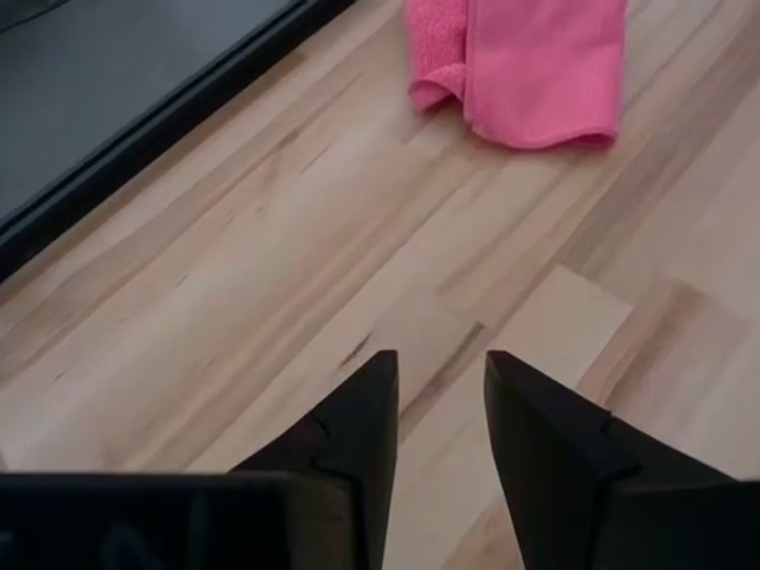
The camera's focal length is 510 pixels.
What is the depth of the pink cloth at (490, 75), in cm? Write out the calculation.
True size ≈ 12.4 cm
Edges: (412, 75), (621, 75)
Size in the image = 621 - 412 = 209 px
Depth = focal length · true size / size in the image = 510 · 12.4 / 209 = 30.3 cm
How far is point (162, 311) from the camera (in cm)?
27.9
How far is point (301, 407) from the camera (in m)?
0.243
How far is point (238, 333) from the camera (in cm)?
26.7
